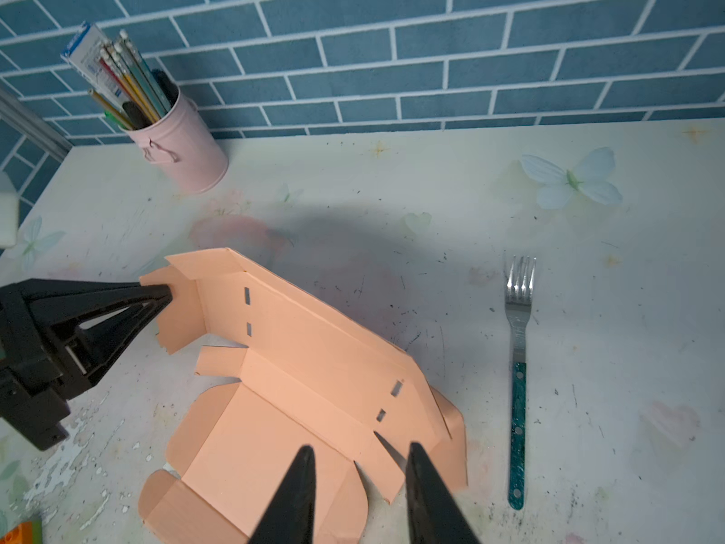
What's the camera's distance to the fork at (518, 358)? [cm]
30.5 centimetres from the camera.
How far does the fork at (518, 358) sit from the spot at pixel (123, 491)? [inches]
It comes to 17.4 inches.
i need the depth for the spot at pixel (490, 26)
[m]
Somewhere near 0.358 metres.
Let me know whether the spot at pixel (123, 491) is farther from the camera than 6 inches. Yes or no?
Yes.
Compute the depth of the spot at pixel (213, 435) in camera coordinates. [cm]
I'd say 32.5 centimetres.
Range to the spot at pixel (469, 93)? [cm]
Around 42.5 centimetres.
